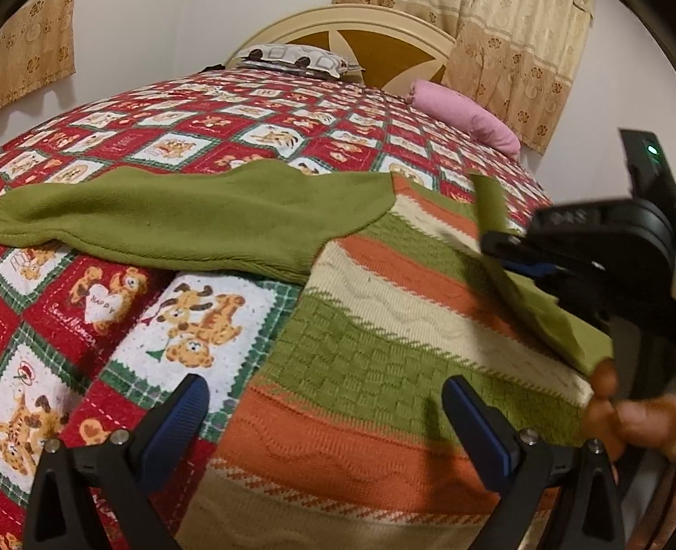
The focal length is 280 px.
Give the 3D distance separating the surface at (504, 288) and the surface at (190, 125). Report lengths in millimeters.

That's roughly 412 mm.

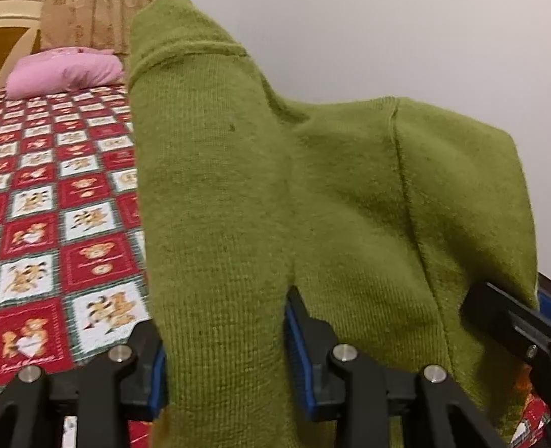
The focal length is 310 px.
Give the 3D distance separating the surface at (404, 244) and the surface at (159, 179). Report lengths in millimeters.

That's roughly 107 mm.

